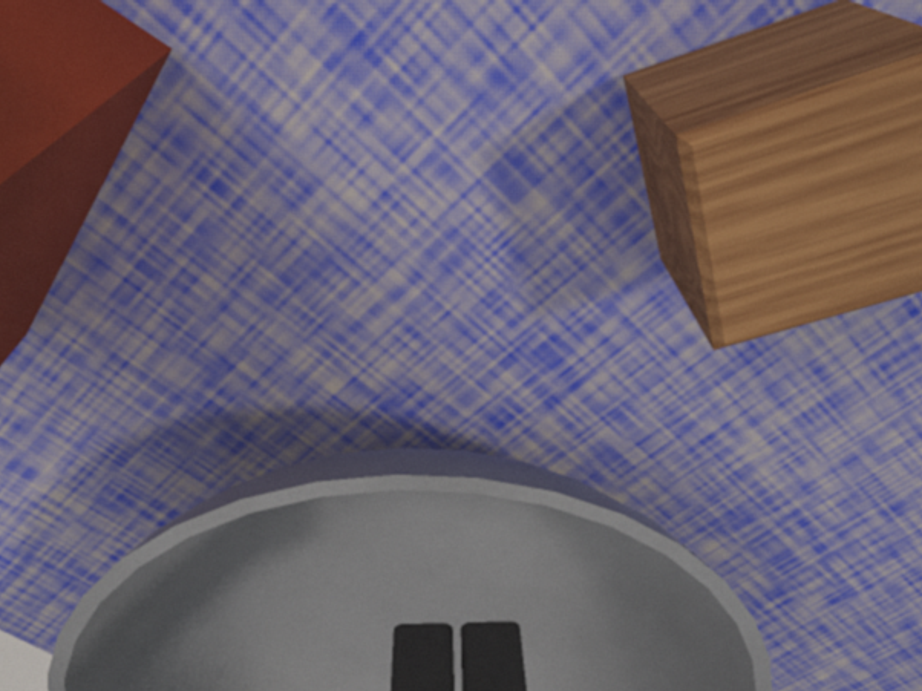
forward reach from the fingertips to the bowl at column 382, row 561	5.2 cm.
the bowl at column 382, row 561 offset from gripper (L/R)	Left: 1.5 cm.
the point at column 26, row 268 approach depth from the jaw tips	2.7 cm.
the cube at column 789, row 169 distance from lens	9.6 cm.
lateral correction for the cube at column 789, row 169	Right.
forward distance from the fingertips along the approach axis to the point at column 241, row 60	5.7 cm.
